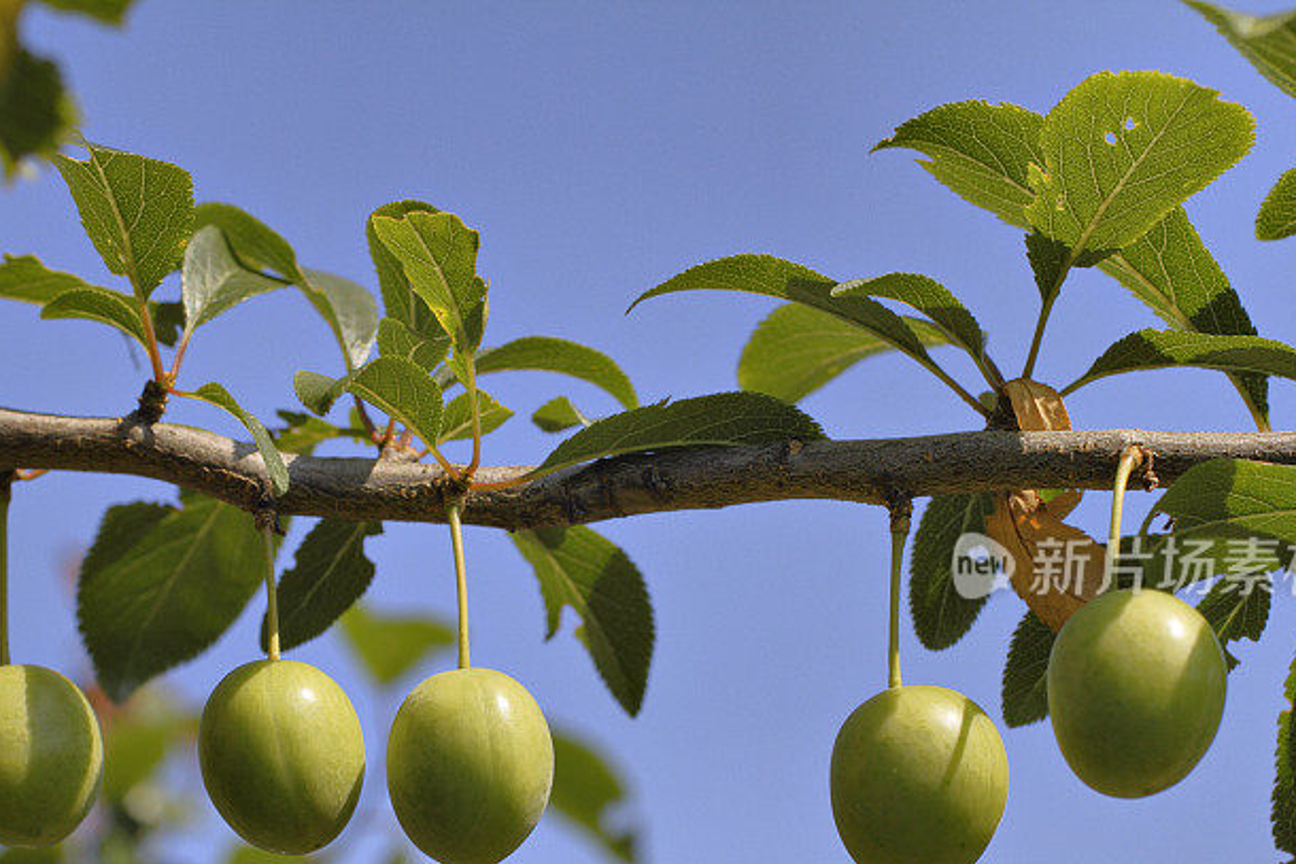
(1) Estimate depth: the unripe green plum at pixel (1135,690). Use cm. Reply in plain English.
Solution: The unripe green plum at pixel (1135,690) has a depth from the camera of 30.0 centimeters.
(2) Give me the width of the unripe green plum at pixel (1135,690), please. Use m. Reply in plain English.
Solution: From the image, the width of the unripe green plum at pixel (1135,690) is estimated at 0.024 meters.
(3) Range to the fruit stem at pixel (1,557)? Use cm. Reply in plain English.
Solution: In this image, the depth of the fruit stem at pixel (1,557) is roughly 34.1 centimeters.
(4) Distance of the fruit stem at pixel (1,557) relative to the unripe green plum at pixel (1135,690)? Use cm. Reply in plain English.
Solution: Going straight from the unripe green plum at pixel (1135,690) to the fruit stem at pixel (1,557) covers 16.7 centimeters.
